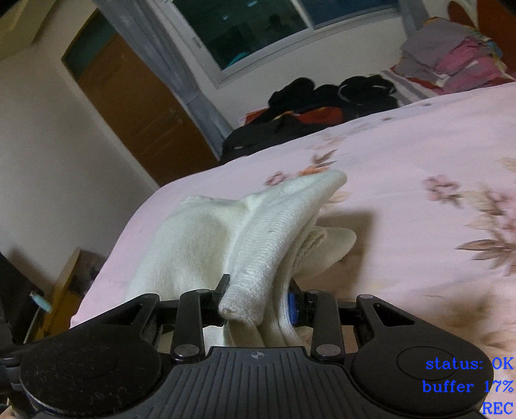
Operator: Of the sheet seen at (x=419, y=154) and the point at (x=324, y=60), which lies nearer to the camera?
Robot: Of the two, the sheet seen at (x=419, y=154) and the point at (x=324, y=60), the one nearest the camera is the sheet seen at (x=419, y=154).
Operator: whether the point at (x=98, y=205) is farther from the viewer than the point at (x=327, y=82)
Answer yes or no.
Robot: Yes
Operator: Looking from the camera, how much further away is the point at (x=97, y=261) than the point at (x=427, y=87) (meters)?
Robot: Relative to the point at (x=427, y=87), the point at (x=97, y=261) is further back by 0.89m.
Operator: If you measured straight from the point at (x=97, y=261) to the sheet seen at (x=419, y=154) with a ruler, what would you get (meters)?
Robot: Taking depth into account, the point at (x=97, y=261) and the sheet seen at (x=419, y=154) are 2.30m apart.
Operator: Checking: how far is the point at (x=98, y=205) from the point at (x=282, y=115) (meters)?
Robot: A string stretched from the point at (x=98, y=205) to the point at (x=282, y=115) would measure 1.92m.
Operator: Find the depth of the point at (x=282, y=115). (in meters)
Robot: The point at (x=282, y=115) is at a depth of 1.13m.
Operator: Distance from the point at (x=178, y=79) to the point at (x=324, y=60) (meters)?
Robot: A straight line from the point at (x=324, y=60) to the point at (x=178, y=79) would be 1.14m long.
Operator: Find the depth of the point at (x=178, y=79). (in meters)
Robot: The camera sees the point at (x=178, y=79) at a depth of 1.58m.
